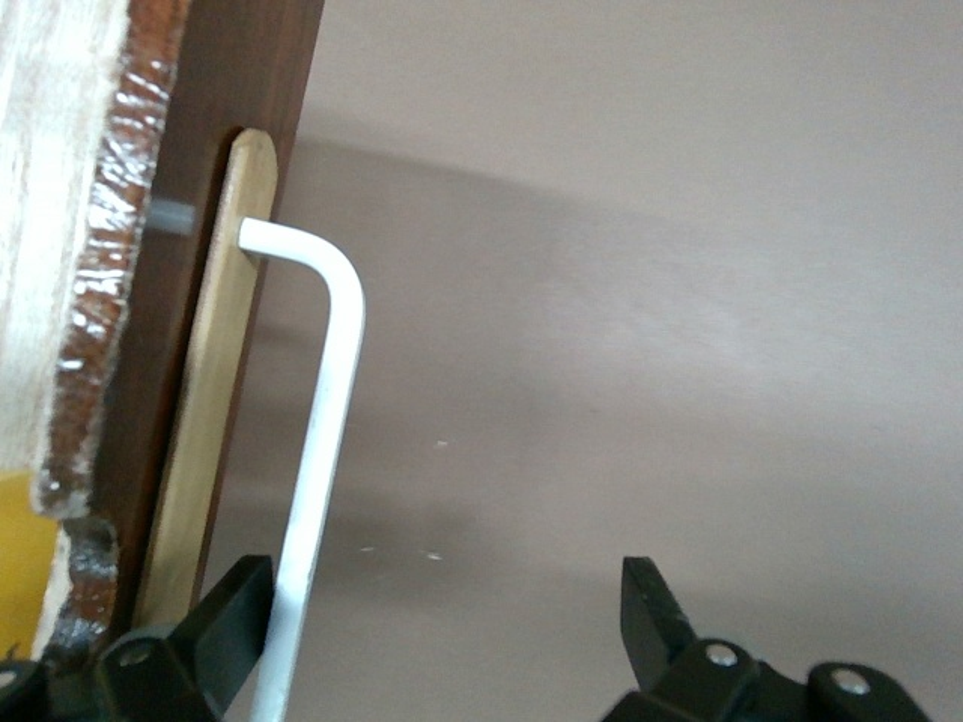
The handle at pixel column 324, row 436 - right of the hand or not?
No

